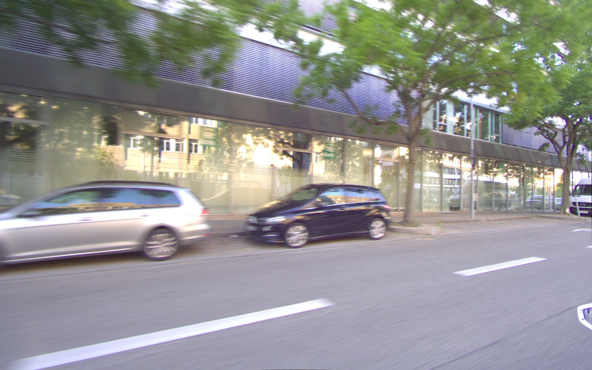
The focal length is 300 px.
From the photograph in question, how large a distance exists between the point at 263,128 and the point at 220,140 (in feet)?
6.27

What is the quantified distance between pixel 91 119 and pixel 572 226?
18.8 m

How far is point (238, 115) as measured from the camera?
11.6 metres

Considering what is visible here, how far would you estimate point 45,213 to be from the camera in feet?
16.6

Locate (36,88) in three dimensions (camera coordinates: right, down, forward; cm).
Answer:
(-760, -277, 881)

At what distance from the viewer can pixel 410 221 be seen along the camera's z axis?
10.7 metres

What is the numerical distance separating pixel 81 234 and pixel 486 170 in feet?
89.1

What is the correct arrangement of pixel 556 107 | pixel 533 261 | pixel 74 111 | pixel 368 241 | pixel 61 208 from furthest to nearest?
pixel 556 107 → pixel 74 111 → pixel 368 241 → pixel 533 261 → pixel 61 208

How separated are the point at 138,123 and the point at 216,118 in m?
2.69

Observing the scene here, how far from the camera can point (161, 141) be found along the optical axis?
15563 mm

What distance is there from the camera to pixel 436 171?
722 inches

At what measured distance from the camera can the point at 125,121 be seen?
10.2 m

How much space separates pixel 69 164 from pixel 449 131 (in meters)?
18.8

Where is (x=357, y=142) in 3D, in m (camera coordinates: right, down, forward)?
(2.96, -2.17, 15.23)

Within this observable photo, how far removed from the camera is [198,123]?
11.8 m

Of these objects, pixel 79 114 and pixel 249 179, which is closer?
pixel 79 114

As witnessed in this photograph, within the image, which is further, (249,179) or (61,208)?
(249,179)

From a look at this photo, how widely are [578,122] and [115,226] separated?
22943 millimetres

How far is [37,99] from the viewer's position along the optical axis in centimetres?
941

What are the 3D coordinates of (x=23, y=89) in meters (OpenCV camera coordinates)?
(-7.76, -2.65, 8.57)

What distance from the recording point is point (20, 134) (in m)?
12.8

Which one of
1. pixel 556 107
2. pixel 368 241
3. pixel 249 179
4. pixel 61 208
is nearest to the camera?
pixel 61 208

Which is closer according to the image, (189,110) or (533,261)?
(533,261)
